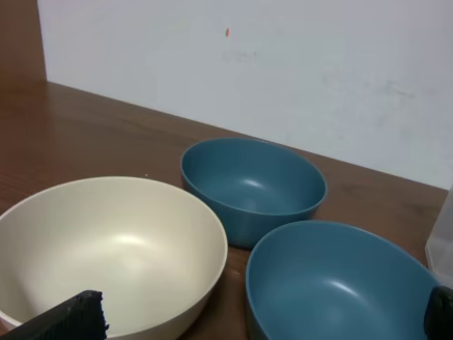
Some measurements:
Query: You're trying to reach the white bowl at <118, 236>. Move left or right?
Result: Left, I think.
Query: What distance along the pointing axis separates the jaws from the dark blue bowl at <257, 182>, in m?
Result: 0.35 meters or so.
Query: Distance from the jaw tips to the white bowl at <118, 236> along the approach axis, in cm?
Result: The white bowl at <118, 236> is 20 centimeters ahead.
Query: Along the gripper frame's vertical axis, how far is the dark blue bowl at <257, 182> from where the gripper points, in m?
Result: It's 0.13 meters down.
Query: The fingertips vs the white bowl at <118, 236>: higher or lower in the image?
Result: The fingertips are lower in the image.
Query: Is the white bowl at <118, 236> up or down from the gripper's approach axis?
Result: It's down.
